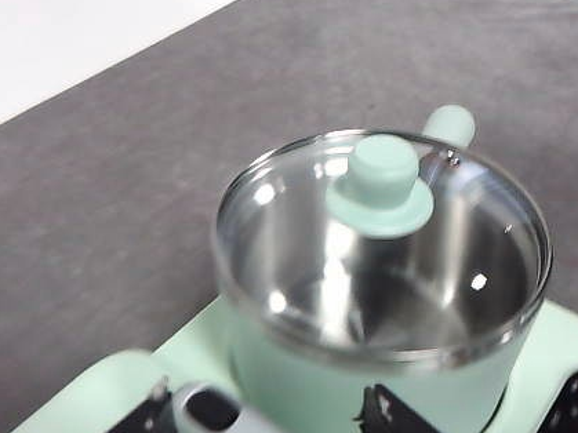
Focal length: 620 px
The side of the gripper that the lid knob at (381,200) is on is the right.
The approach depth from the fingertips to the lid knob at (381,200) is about 160 millimetres.
